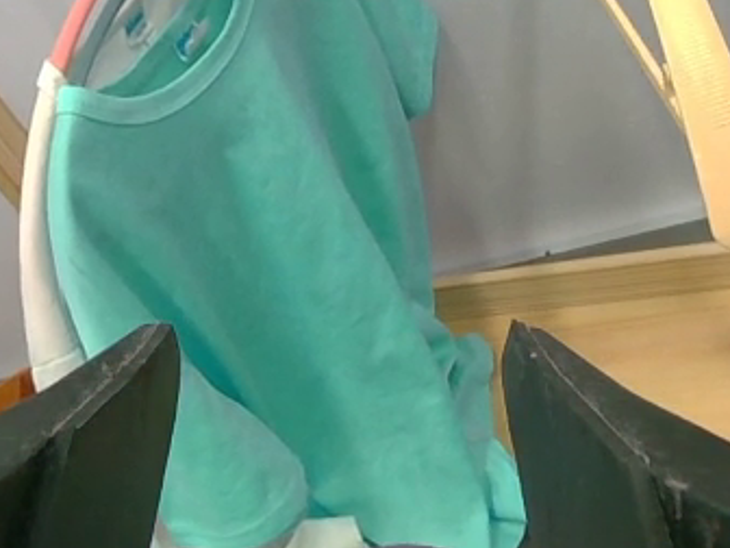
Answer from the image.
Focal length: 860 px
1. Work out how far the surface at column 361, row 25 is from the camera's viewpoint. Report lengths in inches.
24.5
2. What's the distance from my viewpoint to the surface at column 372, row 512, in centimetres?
64.0
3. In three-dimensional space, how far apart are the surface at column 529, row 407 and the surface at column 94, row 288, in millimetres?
322
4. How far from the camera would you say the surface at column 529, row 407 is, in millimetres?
130
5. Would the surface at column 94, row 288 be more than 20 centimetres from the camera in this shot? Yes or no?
yes
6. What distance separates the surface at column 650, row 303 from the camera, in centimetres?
78.6
